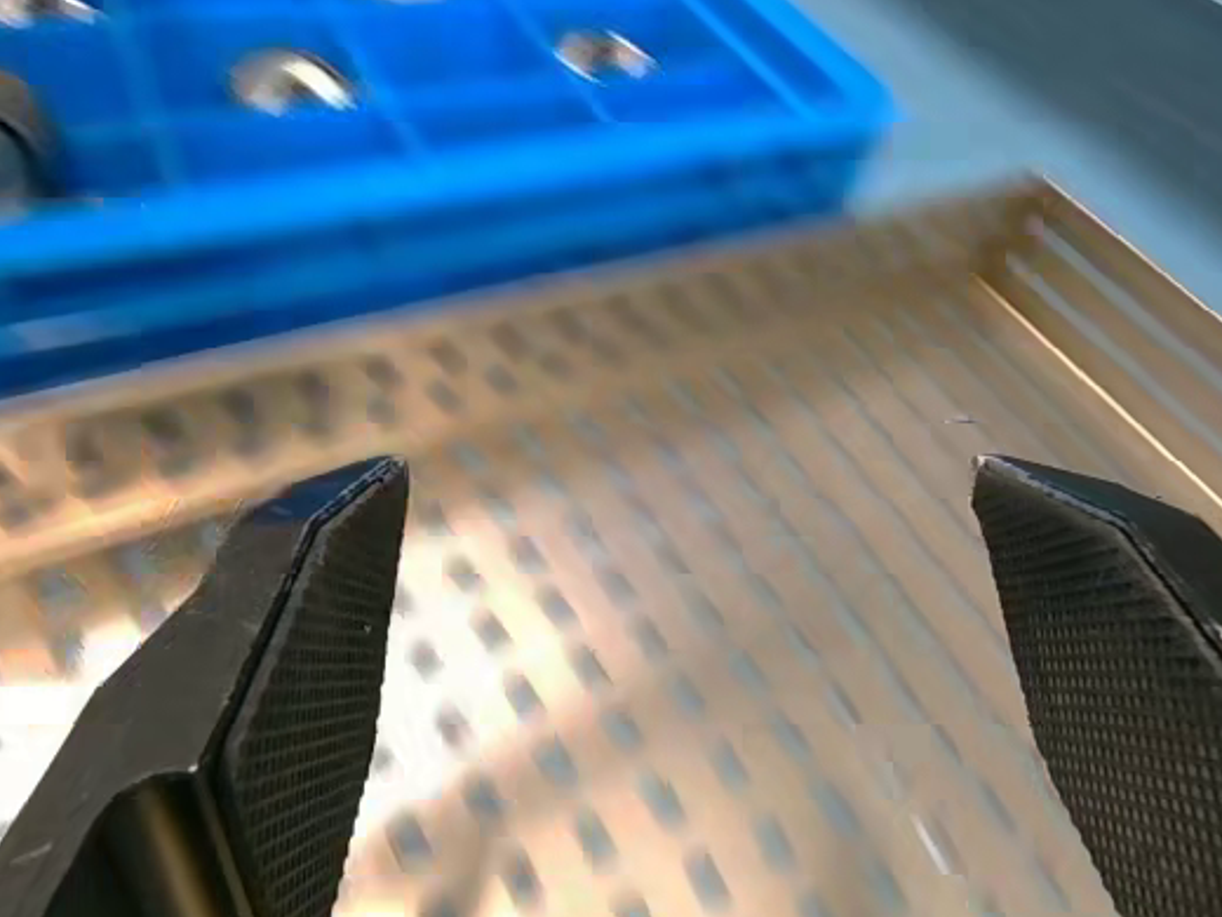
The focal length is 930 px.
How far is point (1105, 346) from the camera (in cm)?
27.1
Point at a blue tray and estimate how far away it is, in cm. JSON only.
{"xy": [240, 243], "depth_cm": 17.5}
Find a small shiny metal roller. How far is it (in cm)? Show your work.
Position in the image: (276, 81)
Edges: (233, 84), (344, 76)
Span in the image = sqrt((344 - 233)^2 + (84 - 76)^2) = 111 px
Real span: about 3.0 cm
Depth = focal length * real span / span in the image = 930 * 3.0 / 111 = 25.1 cm
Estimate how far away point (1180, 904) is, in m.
0.066
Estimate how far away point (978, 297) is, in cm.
29.1
